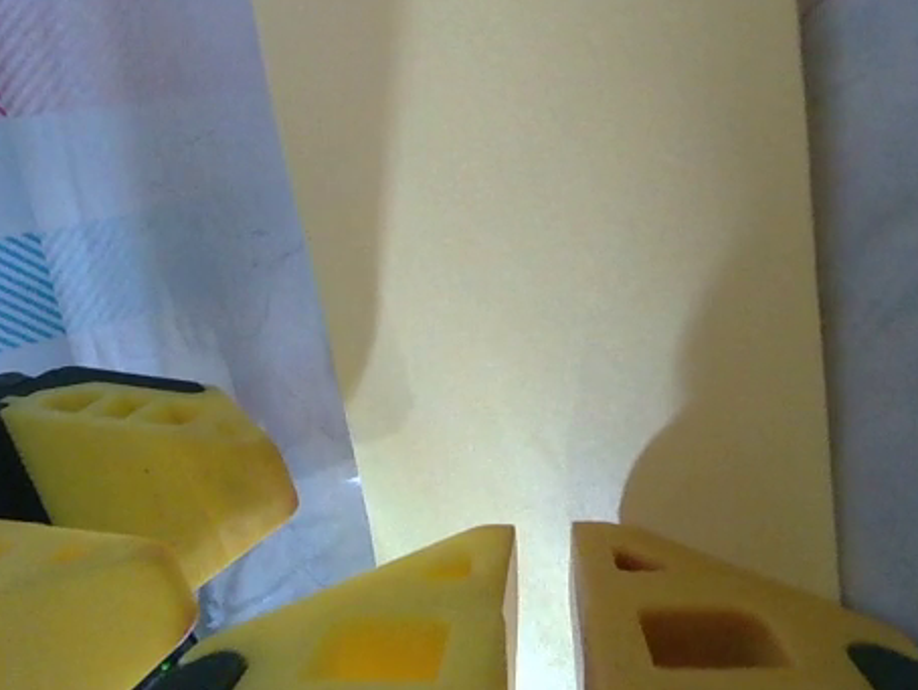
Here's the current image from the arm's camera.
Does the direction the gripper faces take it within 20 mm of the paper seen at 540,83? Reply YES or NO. NO
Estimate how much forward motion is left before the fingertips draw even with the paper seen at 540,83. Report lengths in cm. 1.7 cm
